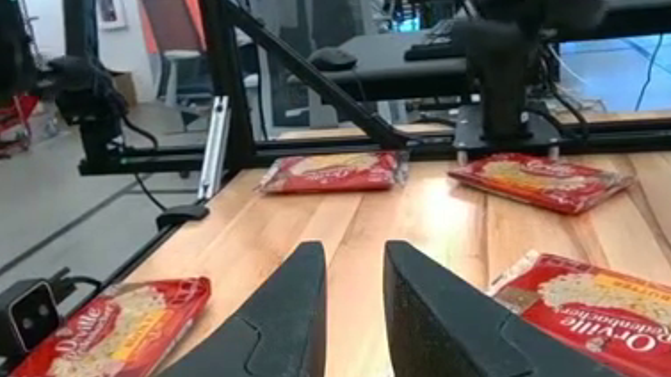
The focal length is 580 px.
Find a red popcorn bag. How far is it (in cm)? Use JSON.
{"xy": [565, 187], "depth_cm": 58.7}
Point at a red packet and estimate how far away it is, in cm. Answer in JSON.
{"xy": [342, 171], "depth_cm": 72.5}
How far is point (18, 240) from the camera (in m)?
2.96
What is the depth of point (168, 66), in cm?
349.1
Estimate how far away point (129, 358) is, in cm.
40.5
